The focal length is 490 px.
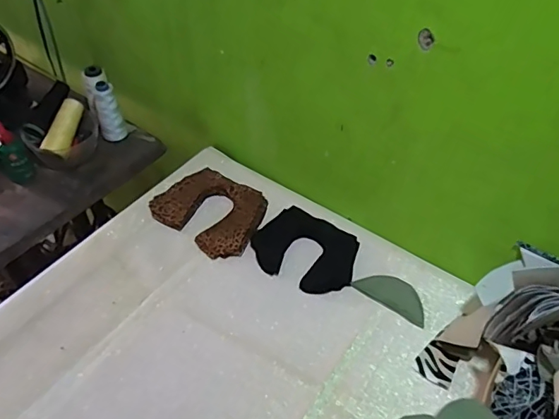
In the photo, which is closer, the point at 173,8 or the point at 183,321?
the point at 183,321

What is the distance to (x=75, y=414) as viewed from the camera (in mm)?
590

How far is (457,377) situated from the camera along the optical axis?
0.617m

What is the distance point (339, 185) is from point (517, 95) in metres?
0.321

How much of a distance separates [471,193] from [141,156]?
22.87 inches

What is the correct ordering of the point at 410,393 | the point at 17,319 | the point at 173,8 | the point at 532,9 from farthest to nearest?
the point at 173,8 > the point at 17,319 > the point at 410,393 > the point at 532,9

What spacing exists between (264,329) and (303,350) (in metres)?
0.063

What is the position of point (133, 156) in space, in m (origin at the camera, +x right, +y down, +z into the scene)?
(-0.266, -0.098, 0.909)

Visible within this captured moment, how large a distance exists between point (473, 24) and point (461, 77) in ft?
0.209

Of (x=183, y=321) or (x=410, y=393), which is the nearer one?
(x=410, y=393)

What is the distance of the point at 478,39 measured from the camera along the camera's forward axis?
1.676 ft

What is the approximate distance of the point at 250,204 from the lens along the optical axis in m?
0.803

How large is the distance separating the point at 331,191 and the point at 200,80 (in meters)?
0.293

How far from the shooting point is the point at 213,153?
35.57 inches

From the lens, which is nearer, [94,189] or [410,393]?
[410,393]

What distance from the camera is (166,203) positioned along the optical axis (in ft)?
2.618

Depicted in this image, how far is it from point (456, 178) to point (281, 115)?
0.916ft

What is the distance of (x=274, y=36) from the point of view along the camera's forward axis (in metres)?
0.677

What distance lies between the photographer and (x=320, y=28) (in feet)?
2.055

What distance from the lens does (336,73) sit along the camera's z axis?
650 mm

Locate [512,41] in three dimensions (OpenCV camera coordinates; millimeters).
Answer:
(238, -172, 491)

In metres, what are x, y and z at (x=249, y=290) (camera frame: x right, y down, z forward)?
(-0.043, 0.117, 0.715)

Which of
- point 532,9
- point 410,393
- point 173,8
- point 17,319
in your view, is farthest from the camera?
point 173,8
